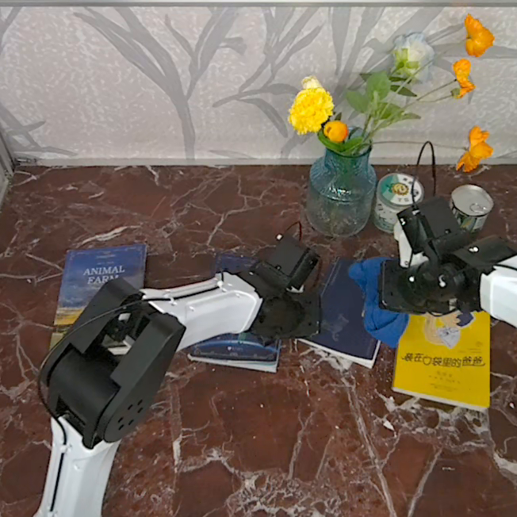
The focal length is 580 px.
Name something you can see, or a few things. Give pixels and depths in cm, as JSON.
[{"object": "glass vase teal", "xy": [338, 193], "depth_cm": 103.0}, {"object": "yellow orange flower bouquet", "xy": [378, 97], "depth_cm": 94.6}, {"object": "open silver tin can", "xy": [469, 209], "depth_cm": 109.0}]
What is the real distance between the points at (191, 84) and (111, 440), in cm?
75.4
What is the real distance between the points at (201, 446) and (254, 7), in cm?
71.9
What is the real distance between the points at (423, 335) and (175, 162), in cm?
62.1
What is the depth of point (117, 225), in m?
1.139
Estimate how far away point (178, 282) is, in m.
1.055
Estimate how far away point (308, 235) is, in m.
1.117
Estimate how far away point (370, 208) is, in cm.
110.7
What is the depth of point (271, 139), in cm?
124.0
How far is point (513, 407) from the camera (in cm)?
90.6
